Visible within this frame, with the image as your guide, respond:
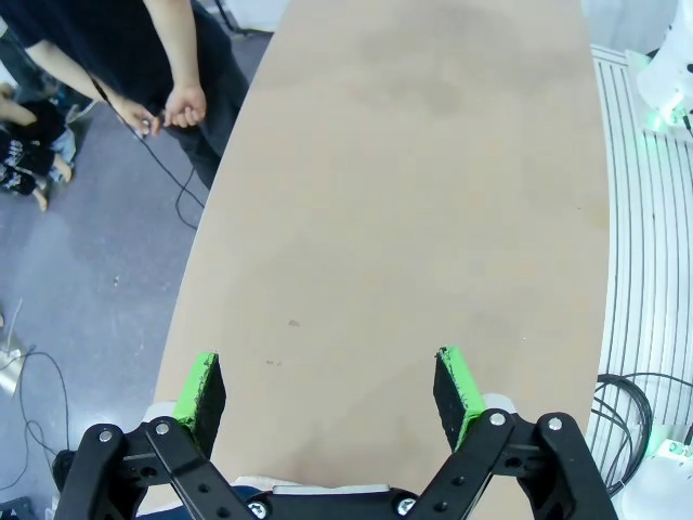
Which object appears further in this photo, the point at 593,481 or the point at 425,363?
the point at 425,363

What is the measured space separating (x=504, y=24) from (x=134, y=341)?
138.5 cm

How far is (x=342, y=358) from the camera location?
1.194 feet

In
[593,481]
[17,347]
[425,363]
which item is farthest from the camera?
[17,347]

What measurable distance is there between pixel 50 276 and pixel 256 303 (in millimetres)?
1629

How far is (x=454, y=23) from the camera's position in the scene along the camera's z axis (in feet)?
1.527

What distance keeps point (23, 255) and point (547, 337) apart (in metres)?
2.188

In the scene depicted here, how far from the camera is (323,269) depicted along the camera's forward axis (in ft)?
1.291

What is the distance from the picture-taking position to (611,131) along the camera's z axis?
50.6cm

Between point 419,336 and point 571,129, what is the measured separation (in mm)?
303

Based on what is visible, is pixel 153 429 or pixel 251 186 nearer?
pixel 153 429

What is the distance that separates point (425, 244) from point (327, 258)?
0.099 meters

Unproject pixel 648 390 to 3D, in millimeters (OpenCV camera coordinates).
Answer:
(388, 146, 400)

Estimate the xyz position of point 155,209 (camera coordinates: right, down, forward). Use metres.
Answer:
(-0.768, -0.271, 1.360)

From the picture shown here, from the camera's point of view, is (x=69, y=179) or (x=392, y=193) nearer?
(x=392, y=193)

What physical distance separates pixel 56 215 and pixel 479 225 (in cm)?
193.6

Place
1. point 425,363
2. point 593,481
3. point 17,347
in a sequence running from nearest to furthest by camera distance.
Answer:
point 593,481 → point 425,363 → point 17,347

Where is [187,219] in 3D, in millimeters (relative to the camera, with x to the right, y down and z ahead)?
(-599, -218, 1309)

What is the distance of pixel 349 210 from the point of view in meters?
0.408

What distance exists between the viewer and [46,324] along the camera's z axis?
1342 mm

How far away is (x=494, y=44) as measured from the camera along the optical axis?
0.443 meters

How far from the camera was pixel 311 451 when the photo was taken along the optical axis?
0.343 metres

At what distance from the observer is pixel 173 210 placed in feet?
4.391
